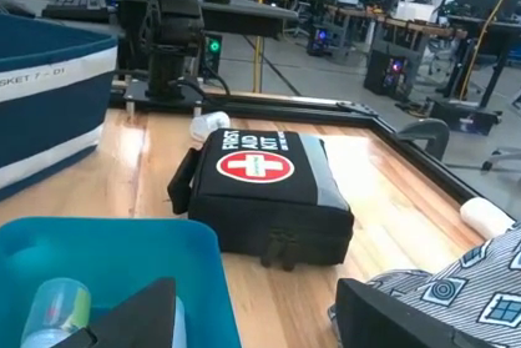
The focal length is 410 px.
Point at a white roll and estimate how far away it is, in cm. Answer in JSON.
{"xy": [484, 216], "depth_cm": 42.2}
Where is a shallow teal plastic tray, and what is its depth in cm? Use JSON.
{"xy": [116, 253], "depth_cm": 26.2}
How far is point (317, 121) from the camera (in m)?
0.703
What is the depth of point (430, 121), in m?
0.633
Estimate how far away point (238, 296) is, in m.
0.304
